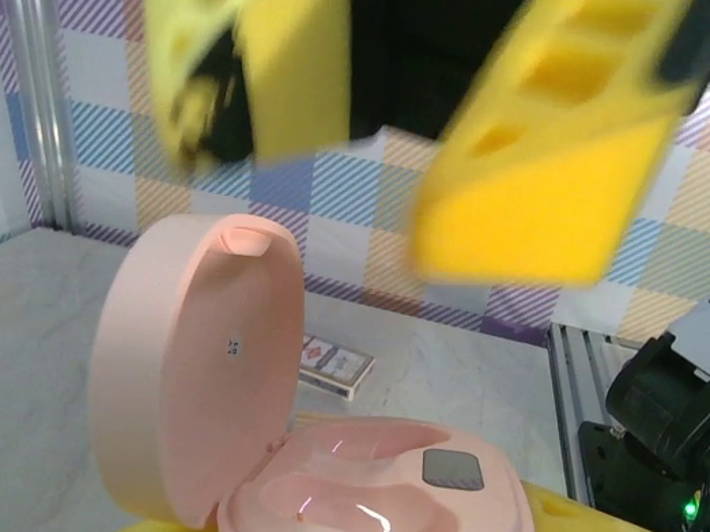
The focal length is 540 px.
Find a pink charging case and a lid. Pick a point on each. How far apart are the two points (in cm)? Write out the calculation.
Pink charging case: at (366, 529), depth ≈ 6.1 cm
Lid: at (197, 346), depth ≈ 6.1 cm
Difference across the image ≈ 2.9 cm
Depth difference = 6.1 - 6.1 = 0.0 cm
Total distance = √(difference across the image² + depth difference²) = √(2.9² + 0.0²) = 2.9 cm
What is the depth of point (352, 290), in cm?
77.0
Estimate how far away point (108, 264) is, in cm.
67.8
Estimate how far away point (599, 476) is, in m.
0.458
